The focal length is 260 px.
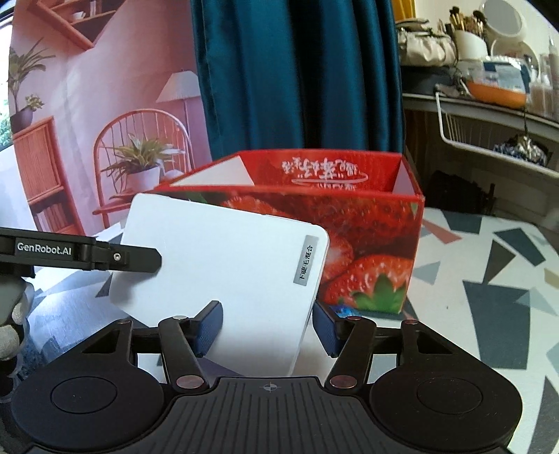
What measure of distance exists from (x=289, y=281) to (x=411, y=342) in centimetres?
8.1

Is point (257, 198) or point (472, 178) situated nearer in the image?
point (257, 198)

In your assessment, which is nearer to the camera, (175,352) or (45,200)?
(175,352)

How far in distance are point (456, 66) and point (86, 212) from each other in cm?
139.3

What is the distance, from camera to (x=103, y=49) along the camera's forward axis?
633 mm

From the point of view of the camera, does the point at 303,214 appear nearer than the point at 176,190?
Yes

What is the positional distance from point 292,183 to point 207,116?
0.982 ft

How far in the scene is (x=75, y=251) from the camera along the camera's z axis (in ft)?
0.403

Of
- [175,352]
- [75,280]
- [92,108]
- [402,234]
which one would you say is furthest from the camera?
[92,108]

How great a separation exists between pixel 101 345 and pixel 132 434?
0.142 feet

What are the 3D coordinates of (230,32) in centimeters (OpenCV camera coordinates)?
(-8.4, -46.8, 43.3)

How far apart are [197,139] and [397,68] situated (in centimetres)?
81.0

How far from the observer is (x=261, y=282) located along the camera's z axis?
0.478 feet

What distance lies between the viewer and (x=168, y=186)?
29.7 centimetres

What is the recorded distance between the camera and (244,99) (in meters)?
0.531

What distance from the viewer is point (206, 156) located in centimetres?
104.7

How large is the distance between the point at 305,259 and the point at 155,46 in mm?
1093

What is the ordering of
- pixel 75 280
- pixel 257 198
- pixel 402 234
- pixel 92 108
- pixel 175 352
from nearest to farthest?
1. pixel 175 352
2. pixel 402 234
3. pixel 257 198
4. pixel 75 280
5. pixel 92 108

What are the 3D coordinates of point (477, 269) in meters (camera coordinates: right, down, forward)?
(0.296, 0.036, 0.280)

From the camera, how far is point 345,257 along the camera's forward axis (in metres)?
0.240

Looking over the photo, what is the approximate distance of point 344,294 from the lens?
0.261m

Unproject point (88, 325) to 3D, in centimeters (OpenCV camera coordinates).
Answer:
(-23.4, 10.6, 27.0)

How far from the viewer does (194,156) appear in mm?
1021
